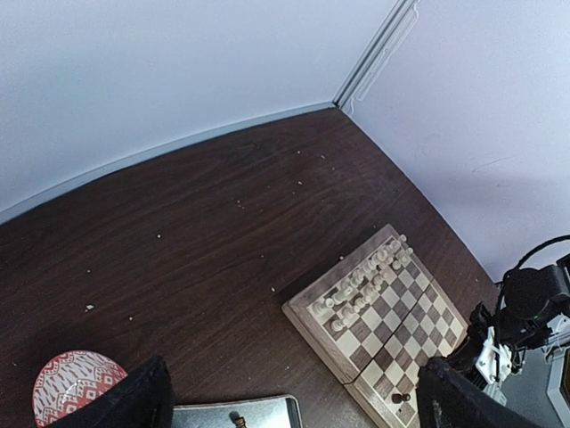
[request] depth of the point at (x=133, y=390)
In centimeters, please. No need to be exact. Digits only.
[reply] 7
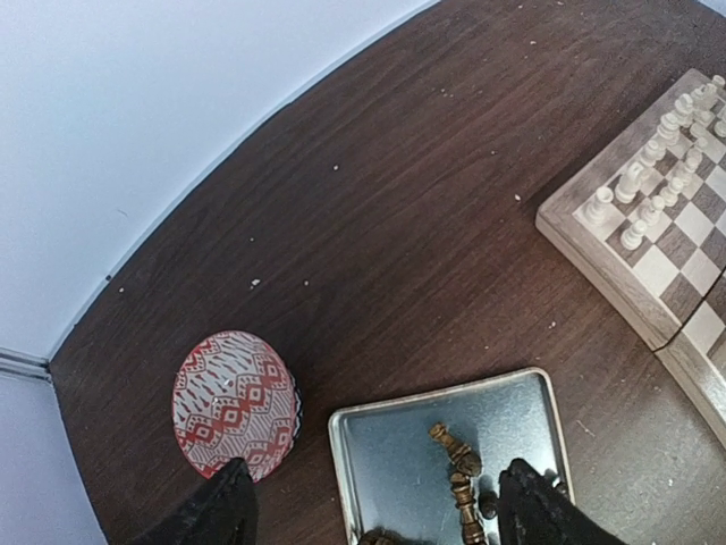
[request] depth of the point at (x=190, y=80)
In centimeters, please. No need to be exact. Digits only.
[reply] 35
